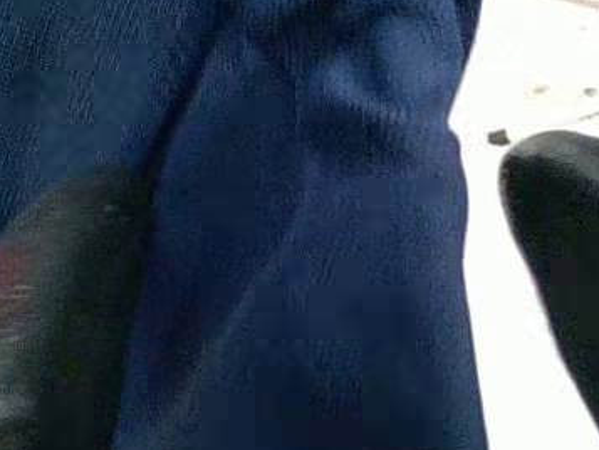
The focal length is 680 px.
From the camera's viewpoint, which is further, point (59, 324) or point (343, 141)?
point (343, 141)

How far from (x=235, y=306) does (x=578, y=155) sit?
0.049m

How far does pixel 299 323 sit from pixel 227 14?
0.141ft

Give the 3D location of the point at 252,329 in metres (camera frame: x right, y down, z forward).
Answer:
(-0.006, 0.014, 0.091)

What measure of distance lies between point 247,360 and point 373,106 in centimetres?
3.7

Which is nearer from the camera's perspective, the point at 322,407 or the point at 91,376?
the point at 91,376

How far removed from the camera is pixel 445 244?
3.42 inches

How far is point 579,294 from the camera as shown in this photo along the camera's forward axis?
0.285 feet

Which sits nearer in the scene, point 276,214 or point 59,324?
point 59,324

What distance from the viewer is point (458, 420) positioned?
84 millimetres

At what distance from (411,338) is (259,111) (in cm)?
3.6

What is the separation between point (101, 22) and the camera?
9.6cm

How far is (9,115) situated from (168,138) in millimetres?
26

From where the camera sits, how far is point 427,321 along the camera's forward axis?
84 millimetres

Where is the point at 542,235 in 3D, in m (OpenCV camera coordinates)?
(0.032, 0.001, 0.092)

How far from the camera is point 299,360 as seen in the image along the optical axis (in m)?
0.086

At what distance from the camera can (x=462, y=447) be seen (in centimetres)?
8.3

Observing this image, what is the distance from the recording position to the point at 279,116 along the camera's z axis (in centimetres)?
9.2

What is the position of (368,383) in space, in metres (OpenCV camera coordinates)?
(0.008, 0.019, 0.083)

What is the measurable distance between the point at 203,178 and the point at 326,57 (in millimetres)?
26

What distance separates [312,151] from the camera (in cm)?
9.0
